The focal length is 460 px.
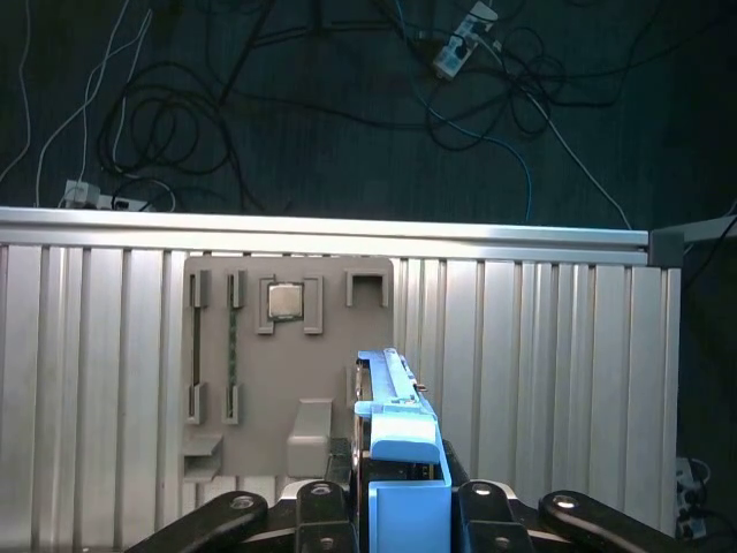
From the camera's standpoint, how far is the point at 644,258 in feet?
1.567

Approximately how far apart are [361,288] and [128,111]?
1.173 metres

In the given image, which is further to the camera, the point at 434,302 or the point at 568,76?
the point at 568,76

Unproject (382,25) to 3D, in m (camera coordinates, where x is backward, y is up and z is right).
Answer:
(-1.304, 0.740, 0.041)

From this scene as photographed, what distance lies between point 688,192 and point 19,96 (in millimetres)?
1960

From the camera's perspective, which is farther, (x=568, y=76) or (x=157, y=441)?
(x=568, y=76)

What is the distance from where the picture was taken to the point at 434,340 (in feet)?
1.541

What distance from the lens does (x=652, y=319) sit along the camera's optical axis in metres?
0.479

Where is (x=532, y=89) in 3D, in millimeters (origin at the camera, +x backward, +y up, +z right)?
(-1328, 568, 481)

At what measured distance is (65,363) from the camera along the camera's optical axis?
0.451 metres

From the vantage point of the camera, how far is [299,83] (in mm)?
1296

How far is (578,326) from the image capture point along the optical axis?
1.561 feet

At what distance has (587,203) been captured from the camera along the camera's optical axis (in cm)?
133.8

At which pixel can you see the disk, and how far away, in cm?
(397, 432), 11.9 cm

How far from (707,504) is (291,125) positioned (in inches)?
63.58

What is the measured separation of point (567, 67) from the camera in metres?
1.331

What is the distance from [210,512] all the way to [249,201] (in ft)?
4.132

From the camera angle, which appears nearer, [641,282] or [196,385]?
[196,385]

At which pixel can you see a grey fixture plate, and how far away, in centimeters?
(289,369), 45.3 centimeters

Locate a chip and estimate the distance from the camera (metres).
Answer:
(286, 300), 0.446 metres
